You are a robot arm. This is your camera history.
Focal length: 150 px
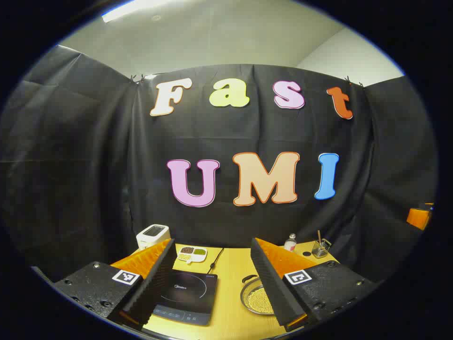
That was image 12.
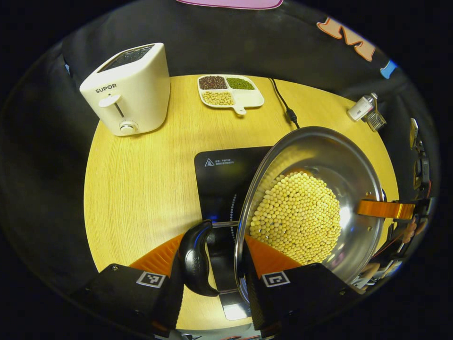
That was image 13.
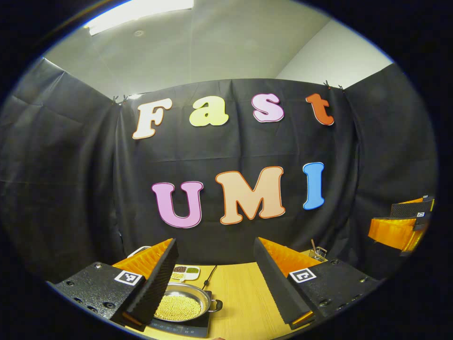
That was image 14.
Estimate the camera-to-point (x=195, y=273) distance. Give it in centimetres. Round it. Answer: 52
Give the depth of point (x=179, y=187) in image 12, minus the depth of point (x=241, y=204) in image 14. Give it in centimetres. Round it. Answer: 15
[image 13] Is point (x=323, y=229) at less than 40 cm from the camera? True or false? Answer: True
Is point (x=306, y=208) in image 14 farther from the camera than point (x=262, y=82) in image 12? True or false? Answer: False
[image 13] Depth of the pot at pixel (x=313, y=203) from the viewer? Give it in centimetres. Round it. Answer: 19
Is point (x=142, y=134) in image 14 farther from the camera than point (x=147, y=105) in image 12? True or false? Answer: False
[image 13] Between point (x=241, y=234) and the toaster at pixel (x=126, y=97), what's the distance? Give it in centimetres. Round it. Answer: 25
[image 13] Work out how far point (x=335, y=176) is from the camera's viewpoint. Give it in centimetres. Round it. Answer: 20
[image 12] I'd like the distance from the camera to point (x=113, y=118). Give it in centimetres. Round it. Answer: 66
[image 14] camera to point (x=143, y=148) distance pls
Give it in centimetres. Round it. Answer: 67
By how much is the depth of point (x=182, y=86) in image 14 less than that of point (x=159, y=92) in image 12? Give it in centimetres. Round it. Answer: 11
